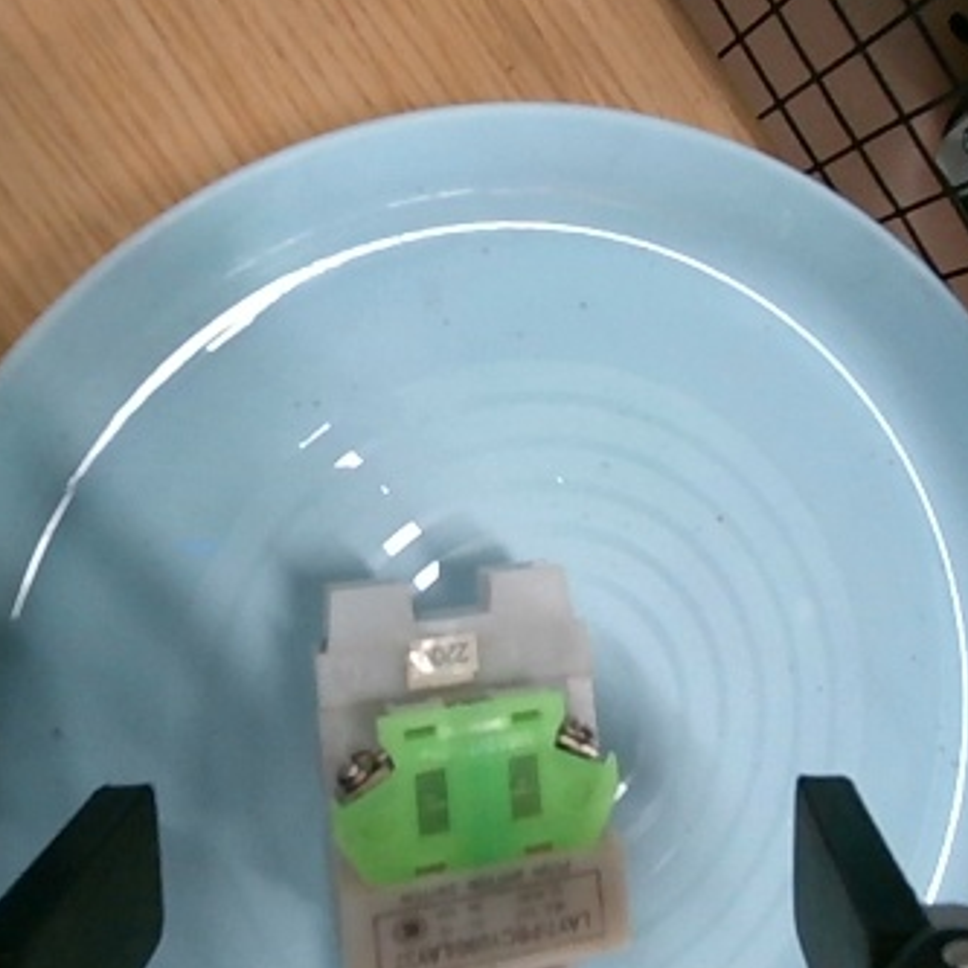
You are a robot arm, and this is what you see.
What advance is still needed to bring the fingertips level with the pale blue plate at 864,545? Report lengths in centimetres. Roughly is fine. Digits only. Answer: 3
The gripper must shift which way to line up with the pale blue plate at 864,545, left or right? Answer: right
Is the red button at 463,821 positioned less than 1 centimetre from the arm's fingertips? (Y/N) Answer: N.
